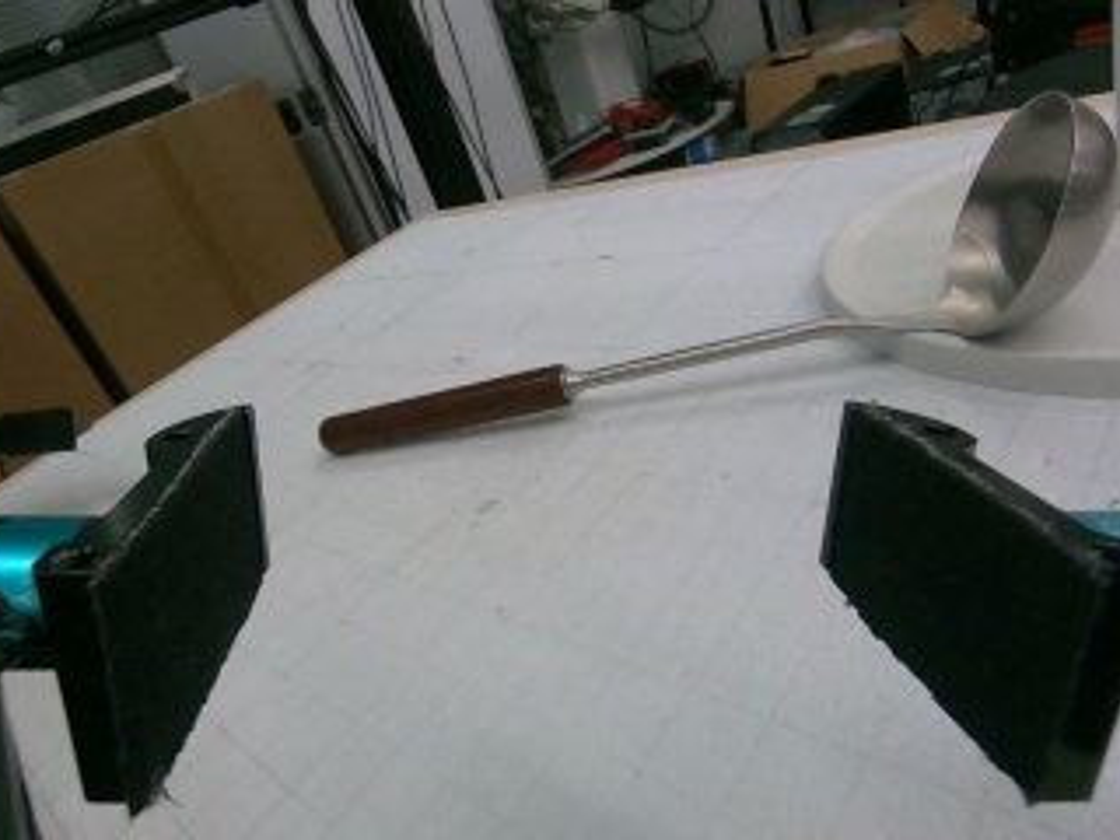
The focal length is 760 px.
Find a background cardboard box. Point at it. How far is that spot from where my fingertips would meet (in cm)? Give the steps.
Where the fingertips would meet: pixel (524, 463), depth ≈ 11.2 cm
Background cardboard box: pixel (169, 225), depth ≈ 195.0 cm
Forward = object depth − fingertip depth = 195.0 − 11.2 = 183.8 cm
Right of the fingertips ≈ -76.6 cm
Down from the fingertips ≈ -50.3 cm
Straight-line distance = √(forward² + right² + down²) = √(183.8² + (-76.6)² + (-50.3)²) = 205.4 cm
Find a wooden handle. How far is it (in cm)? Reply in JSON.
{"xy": [519, 393], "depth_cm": 30.4}
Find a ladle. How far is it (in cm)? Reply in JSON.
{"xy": [999, 264], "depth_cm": 23.2}
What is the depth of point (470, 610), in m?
0.230
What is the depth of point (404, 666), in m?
0.219
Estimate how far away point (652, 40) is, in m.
3.239
